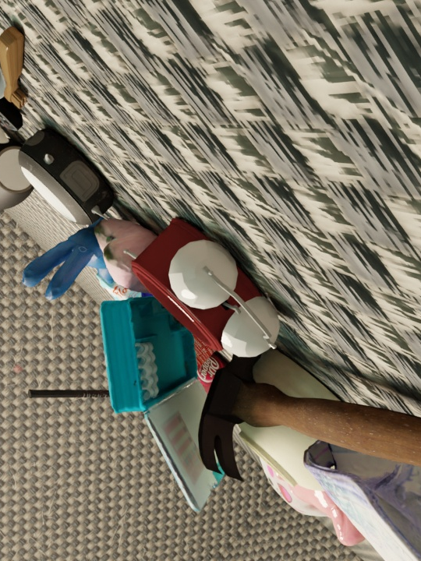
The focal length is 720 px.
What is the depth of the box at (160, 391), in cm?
66.5
